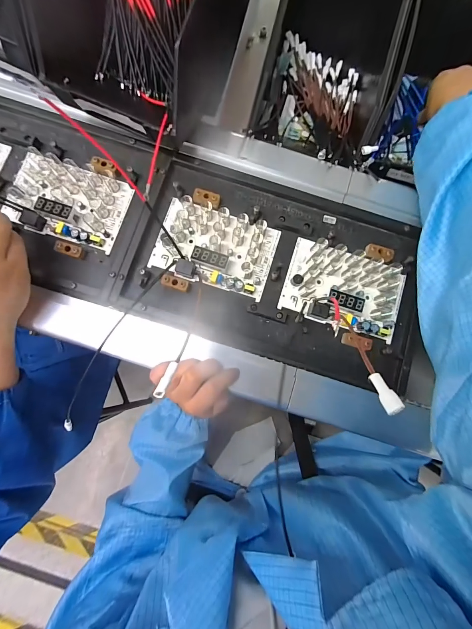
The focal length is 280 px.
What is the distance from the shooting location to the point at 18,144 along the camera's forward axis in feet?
1.087

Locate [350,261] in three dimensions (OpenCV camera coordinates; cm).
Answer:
(13.5, -6.3, 33.0)

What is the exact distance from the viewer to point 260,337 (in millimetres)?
319

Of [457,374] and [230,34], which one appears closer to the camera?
[457,374]

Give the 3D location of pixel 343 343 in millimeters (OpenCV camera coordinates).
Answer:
(121, 32, 315)

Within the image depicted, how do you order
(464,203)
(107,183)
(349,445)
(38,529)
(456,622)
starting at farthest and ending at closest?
(38,529) → (349,445) → (107,183) → (464,203) → (456,622)

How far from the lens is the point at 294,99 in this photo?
0.434 m

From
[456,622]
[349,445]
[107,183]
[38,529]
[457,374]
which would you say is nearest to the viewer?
[456,622]

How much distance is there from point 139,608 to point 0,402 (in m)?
0.226

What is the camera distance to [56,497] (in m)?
0.984

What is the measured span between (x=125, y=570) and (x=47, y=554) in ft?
3.175

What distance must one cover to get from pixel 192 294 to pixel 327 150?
0.262 m

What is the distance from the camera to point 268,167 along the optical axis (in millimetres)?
341

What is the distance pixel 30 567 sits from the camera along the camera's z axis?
909mm

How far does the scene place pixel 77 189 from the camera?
0.333 metres

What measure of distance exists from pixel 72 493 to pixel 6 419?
3.177 feet

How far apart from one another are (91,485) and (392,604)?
119.3 cm

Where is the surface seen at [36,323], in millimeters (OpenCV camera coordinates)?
(-219, 10, 307)

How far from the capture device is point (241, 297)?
0.322m

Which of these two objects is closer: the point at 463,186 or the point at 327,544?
the point at 327,544

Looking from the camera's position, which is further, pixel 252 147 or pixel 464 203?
pixel 252 147

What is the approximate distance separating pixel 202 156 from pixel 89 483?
3.893 ft

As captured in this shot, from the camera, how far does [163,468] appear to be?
0.327m
